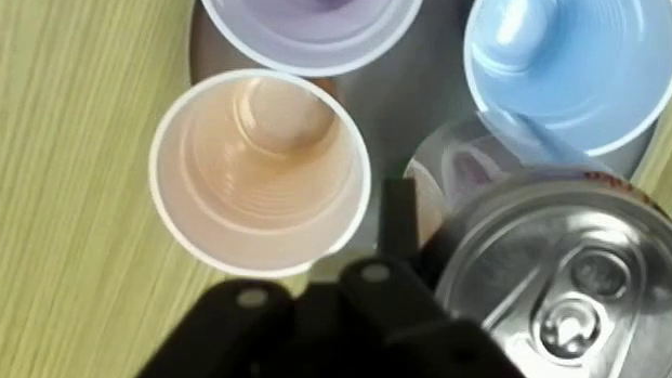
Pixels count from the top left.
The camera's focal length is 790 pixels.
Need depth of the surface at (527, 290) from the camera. 145 millimeters.
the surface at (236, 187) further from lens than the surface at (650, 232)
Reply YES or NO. YES.
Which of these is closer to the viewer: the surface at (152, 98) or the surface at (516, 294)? The surface at (516, 294).
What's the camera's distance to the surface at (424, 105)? 447 millimeters.
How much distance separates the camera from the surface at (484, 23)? 426 millimeters.
